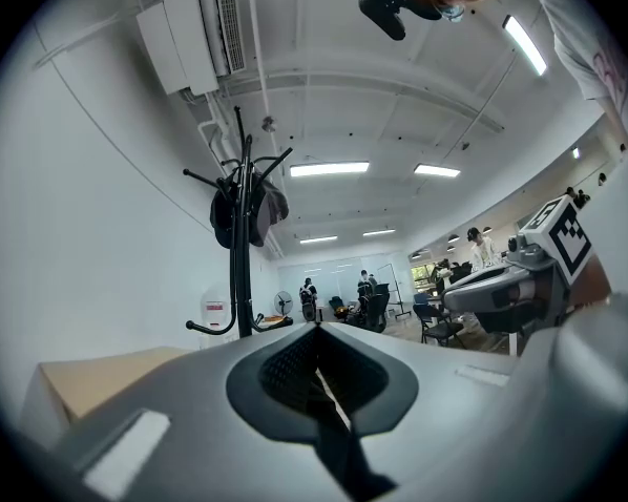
**Question:** Now determine: the spot at pixel x=380, y=155 or the spot at pixel x=394, y=228, which is farther from the camera?
**Answer:** the spot at pixel x=394, y=228

**Question:** The spot at pixel x=380, y=327 — depth?
**Answer:** roughly 2.36 m

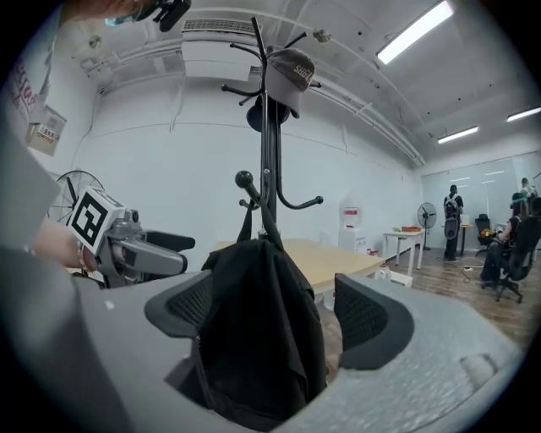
**Question:** Now determine: the spot at pixel x=315, y=166 or the spot at pixel x=178, y=173, which is farther from the camera?
**Answer:** the spot at pixel x=315, y=166

**Question:** The spot at pixel x=303, y=167 — depth?
**Answer:** roughly 1.60 m

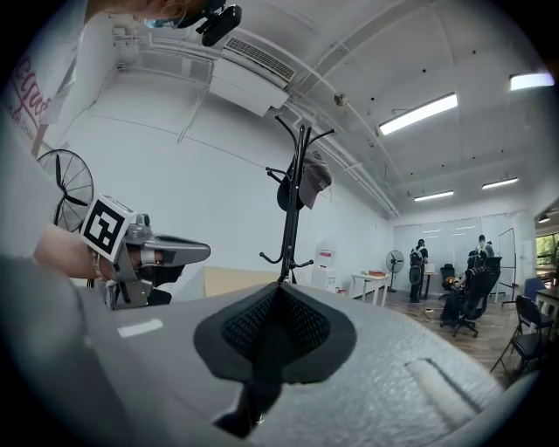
**Question:** Now determine: the spot at pixel x=368, y=186 or the spot at pixel x=205, y=177, which is farther from the camera?
**Answer:** the spot at pixel x=368, y=186

**Question:** The spot at pixel x=348, y=147 — depth?
**Answer:** roughly 2.56 m

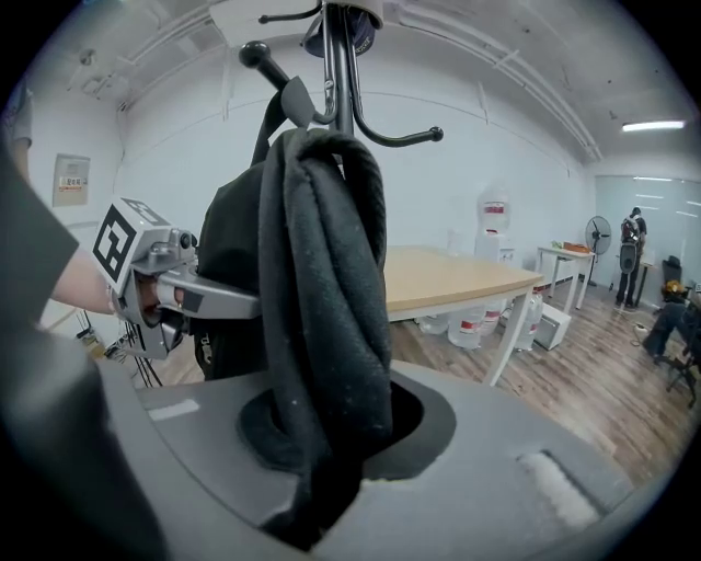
**Question:** Now determine: the spot at pixel x=494, y=358 or the spot at pixel x=420, y=263, which is farther from the camera?
**Answer:** the spot at pixel x=494, y=358

**Question:** The spot at pixel x=401, y=292 — depth?
**Answer:** roughly 0.42 m

